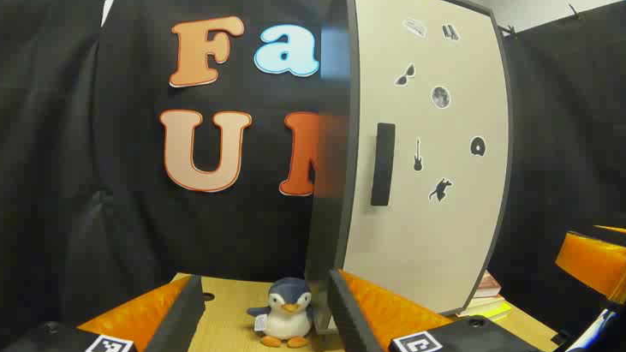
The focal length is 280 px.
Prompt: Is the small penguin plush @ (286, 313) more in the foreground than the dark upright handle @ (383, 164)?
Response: No

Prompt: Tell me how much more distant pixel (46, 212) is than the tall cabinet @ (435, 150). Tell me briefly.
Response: Just about 0.084 metres.

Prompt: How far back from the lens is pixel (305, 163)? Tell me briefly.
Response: Roughly 0.914 metres from the viewpoint.

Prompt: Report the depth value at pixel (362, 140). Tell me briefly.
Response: I'd say 0.453 metres.

